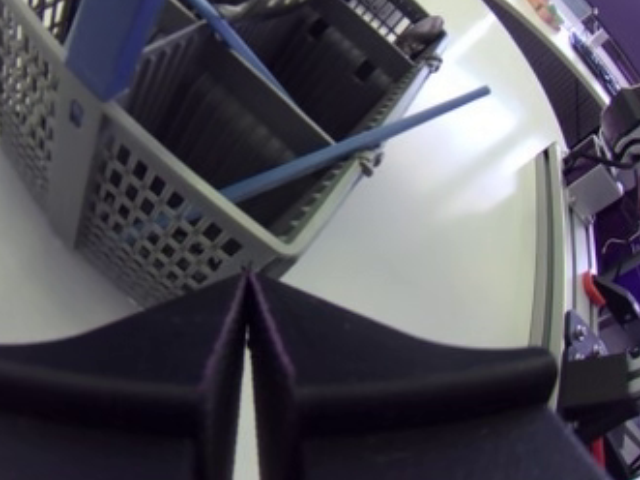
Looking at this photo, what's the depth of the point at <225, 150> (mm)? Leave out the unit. 199
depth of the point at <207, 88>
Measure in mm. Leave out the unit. 186
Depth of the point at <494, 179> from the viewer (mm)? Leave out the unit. 455
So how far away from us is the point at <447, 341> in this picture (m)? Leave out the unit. 0.313
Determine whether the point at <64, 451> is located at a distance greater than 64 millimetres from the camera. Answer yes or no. No
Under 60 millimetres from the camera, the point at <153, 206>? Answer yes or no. No
